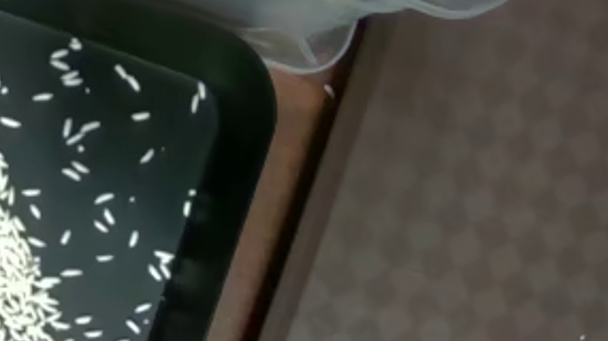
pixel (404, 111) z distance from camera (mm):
274
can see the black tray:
Yes
